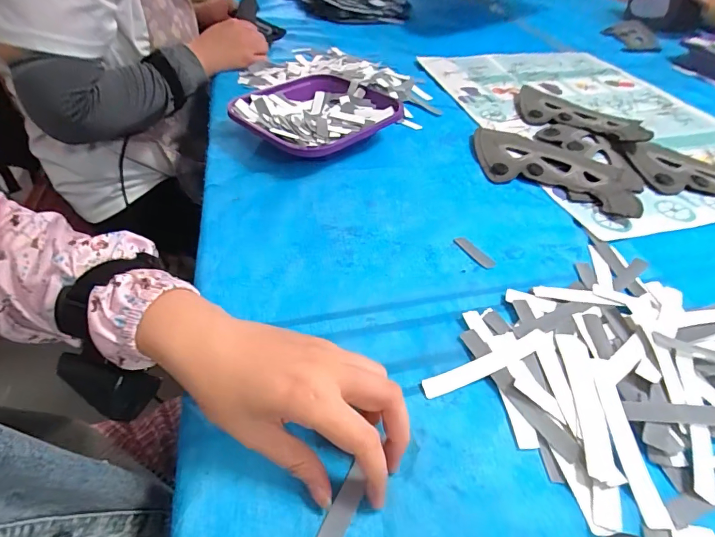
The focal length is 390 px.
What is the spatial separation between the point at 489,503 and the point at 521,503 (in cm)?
1.9

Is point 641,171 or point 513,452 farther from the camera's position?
point 641,171

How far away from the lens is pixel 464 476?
9.26 inches

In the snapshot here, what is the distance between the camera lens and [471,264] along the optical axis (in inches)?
14.25

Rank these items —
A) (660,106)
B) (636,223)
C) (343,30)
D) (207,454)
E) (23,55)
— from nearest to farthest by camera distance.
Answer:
(207,454) → (636,223) → (23,55) → (660,106) → (343,30)

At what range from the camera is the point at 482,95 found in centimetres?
62.9

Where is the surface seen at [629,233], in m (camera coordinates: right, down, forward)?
(0.281, -0.036, 0.400)

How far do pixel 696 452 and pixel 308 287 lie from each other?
29.5 cm

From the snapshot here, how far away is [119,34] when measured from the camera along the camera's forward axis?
22.32 inches

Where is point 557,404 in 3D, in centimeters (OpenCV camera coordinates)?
(13.6, 9.2, 26.2)

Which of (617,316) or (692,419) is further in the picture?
(617,316)

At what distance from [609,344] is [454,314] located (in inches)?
4.63

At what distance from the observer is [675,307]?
1.046 feet

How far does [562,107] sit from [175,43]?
627 millimetres

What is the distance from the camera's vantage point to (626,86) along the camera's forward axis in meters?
0.681

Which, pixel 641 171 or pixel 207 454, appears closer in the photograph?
pixel 207 454

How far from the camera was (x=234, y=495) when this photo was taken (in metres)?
0.226

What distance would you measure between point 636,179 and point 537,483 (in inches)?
15.47

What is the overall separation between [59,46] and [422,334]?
0.546 m

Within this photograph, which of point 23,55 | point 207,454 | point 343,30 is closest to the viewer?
point 207,454

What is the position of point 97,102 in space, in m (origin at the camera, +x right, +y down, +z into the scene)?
(-0.363, -0.231, 0.539)

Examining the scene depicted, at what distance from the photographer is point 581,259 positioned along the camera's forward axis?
0.374 m

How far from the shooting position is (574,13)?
3.088ft
